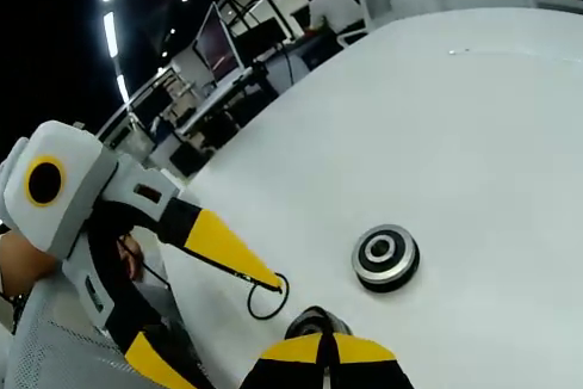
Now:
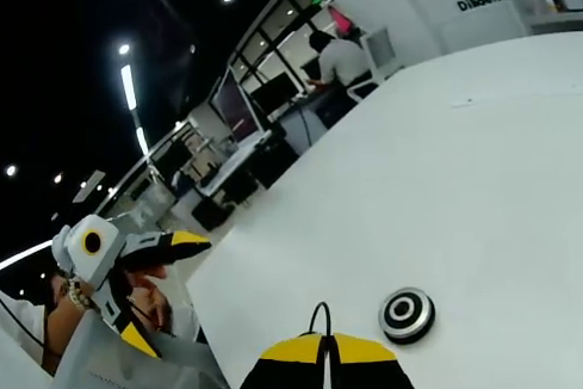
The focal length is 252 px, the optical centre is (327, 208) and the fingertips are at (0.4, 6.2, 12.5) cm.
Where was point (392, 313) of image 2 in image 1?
[369, 252]
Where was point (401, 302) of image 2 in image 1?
[379, 240]
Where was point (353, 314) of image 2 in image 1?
[324, 254]
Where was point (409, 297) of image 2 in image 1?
[390, 236]
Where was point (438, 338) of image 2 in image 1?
[421, 287]
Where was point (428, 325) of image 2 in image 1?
[410, 271]
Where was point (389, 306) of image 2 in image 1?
[365, 243]
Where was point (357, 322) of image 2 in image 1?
[328, 264]
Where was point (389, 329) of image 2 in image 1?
[364, 273]
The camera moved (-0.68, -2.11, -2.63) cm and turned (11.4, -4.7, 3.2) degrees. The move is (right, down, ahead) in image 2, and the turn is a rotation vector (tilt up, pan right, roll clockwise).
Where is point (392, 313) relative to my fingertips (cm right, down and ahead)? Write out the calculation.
Same point in image 1: (369, 252)
Lens distortion: small
Without the rotation = (369, 252) rotated by (-11.4, 4.7, -3.2) degrees = (398, 304)
Parallax in y = 304 − 313 = -9 px, too small to triangulate
Depth by eye ≈ 17.1 cm
Right of the camera ≈ 4.8 cm
Down from the camera ≈ 7.7 cm
Offset = (right, down, depth) − fingertips = (4.8, 7.7, 17.1) − (0.4, 6.2, 12.5) = (4.4, 1.5, 4.6) cm
Between the fingers? no
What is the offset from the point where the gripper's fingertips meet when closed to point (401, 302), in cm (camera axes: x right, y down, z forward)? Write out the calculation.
Same point in image 1: (379, 240)
Lens distortion: too large to triangulate
Depth by eye ≈ 17.5 cm
Right of the camera ≈ 5.5 cm
Down from the camera ≈ 7.1 cm
Offset = (right, down, depth) − fingertips = (5.5, 7.1, 17.5) − (0.4, 6.2, 12.5) = (5.1, 0.9, 5.0) cm
Between the fingers? no
